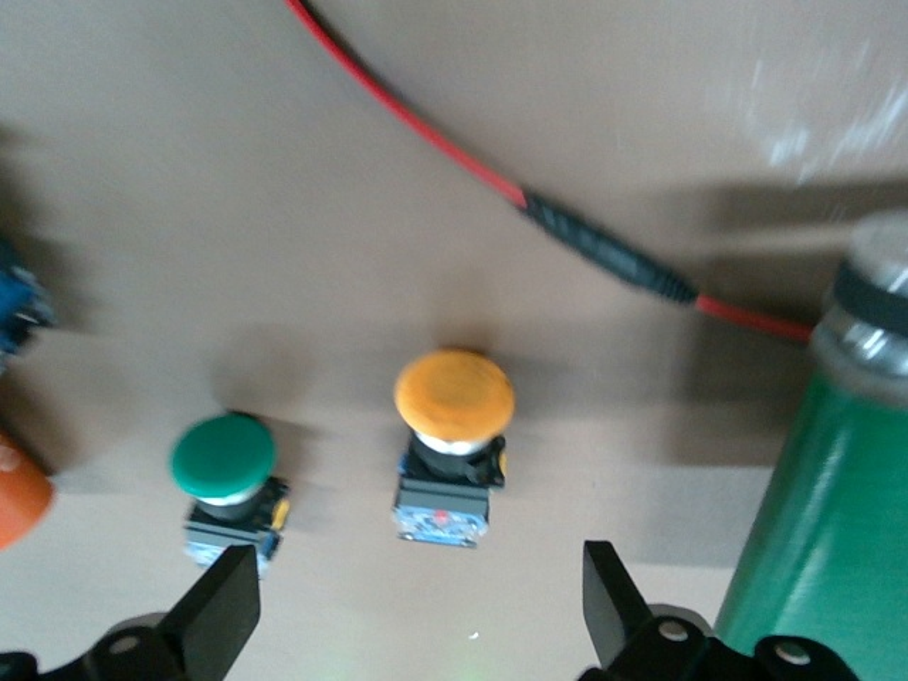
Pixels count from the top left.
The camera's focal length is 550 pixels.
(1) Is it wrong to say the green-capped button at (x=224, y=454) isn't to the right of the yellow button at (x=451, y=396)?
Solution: no
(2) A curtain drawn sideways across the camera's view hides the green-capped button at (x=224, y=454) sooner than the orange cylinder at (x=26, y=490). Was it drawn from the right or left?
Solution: right
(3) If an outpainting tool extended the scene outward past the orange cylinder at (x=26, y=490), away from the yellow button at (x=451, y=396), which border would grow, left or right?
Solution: left
